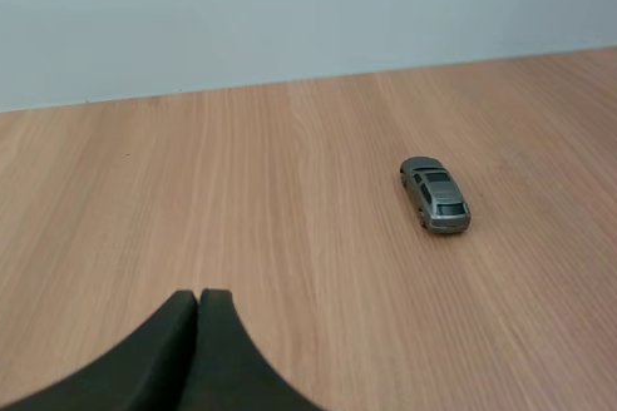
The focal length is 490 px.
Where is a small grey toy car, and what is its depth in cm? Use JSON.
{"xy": [443, 211], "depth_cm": 28.2}
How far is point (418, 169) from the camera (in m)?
0.315
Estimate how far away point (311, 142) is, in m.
0.388
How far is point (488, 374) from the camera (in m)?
0.220
